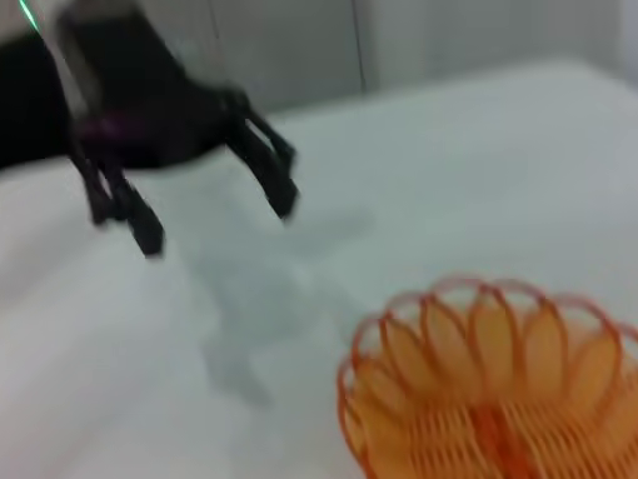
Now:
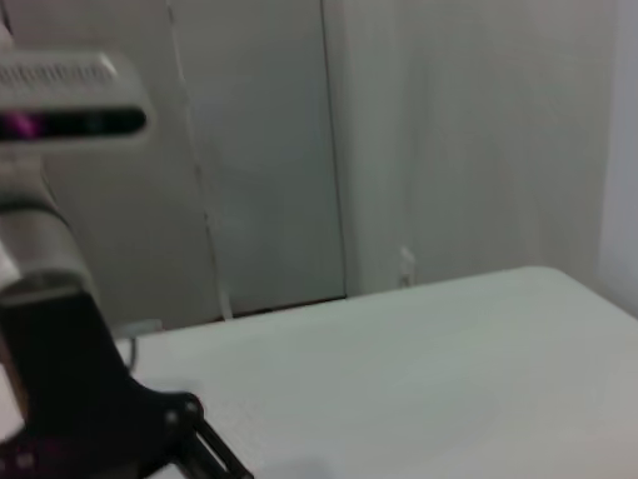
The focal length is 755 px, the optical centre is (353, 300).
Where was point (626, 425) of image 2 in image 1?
[630, 172]
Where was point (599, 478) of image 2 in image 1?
[602, 211]
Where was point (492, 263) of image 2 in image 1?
[510, 66]
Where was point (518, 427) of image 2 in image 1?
[529, 178]
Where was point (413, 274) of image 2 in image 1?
hidden
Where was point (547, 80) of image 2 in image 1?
out of view
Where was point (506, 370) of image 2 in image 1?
[519, 137]
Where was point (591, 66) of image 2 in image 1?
out of view
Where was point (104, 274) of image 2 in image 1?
hidden
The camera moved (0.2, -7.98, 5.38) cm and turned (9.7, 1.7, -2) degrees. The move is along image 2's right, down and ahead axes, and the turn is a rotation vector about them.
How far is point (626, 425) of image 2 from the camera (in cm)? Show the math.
Match in image 1: (630, 172)
Lens distortion: small
Corrected for the turn = (630, 172) rotated by (-9.7, -1.7, 2) degrees = (603, 311)
Shift in y = 311 − 425 = -114 px
Pixels from centre = 311 − 300 = 11 px
Depth = (focal length × move down − pixels from centre × move ahead) ÷ shift = (755 × (-7.98) − 11 × 5.38) ÷ (-114) = (-6024.9 − 59.18) ÷ (-114) = -6084.08 ÷ (-114) = 53.4 cm
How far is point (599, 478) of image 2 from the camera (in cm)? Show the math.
Match in image 1: (602, 211)
Lens distortion: small
Corrected for the turn = (602, 211) rotated by (-9.7, -1.7, 2) degrees = (577, 348)
Shift in y = 348 − 478 = -130 px
Pixels from centre = 348 − 300 = 48 px
Depth = (focal length × move down − pixels from centre × move ahead) ÷ shift = (755 × (-7.98) − 48 × 5.38) ÷ (-130) = (-6024.9 − 258.24) ÷ (-130) = -6283.14 ÷ (-130) = 48.3 cm
